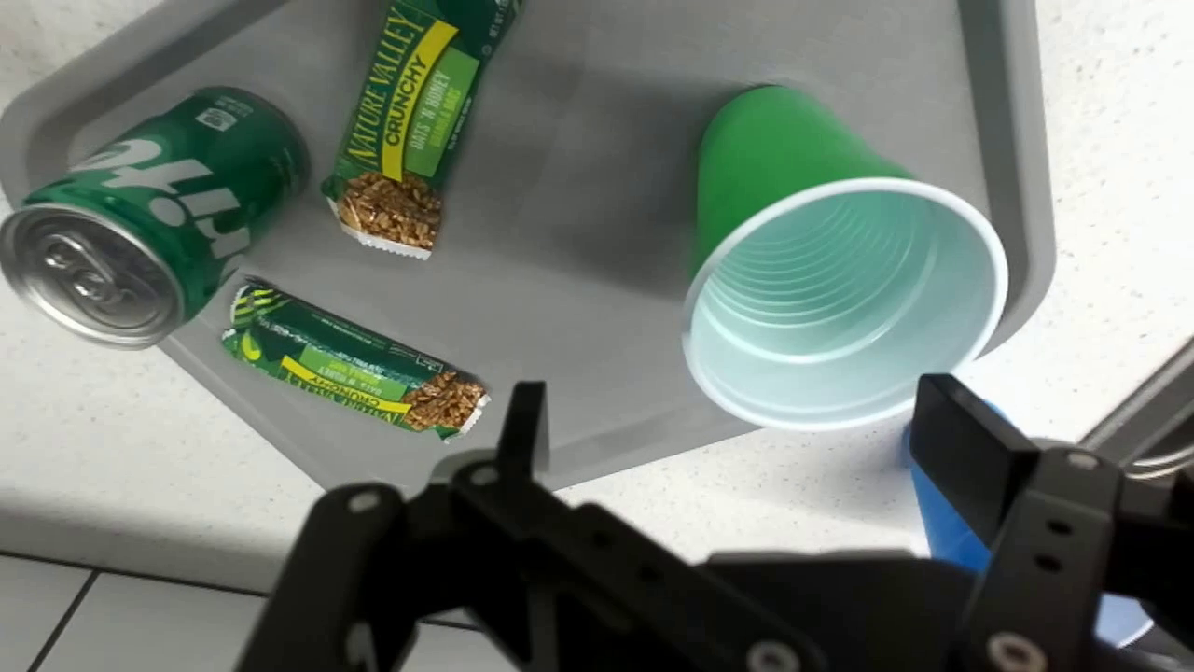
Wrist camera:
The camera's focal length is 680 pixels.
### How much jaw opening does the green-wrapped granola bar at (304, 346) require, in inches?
About 1.6 in.

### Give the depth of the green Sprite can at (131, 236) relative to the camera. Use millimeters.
Depth: 202 mm.

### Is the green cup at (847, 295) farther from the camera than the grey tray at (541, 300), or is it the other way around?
It would be the grey tray.

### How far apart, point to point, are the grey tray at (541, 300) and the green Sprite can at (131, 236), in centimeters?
Looks like 17.9 cm.

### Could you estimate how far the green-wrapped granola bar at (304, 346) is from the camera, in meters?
It's roughly 0.334 m from the lens.

